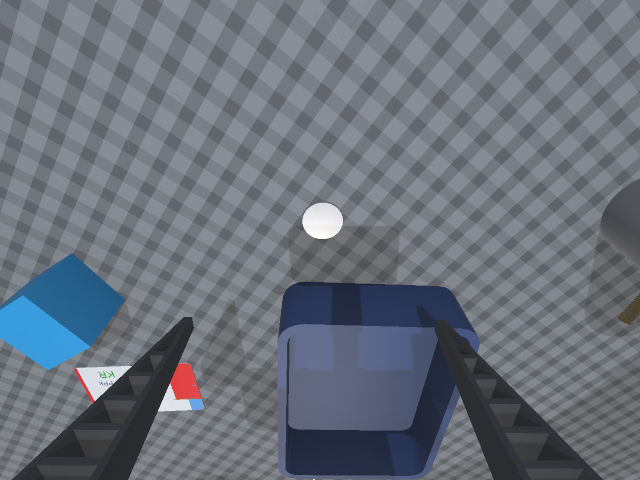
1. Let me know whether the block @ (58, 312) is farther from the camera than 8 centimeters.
Yes
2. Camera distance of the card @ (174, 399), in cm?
That's 27.1 centimeters.
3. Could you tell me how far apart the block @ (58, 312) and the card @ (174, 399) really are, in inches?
Roughly 5.0 inches in a straight line.
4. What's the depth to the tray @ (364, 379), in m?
Close to 0.261 meters.
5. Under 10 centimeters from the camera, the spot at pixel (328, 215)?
No
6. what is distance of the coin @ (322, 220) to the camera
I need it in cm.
Roughly 19.6 centimeters from the viewpoint.
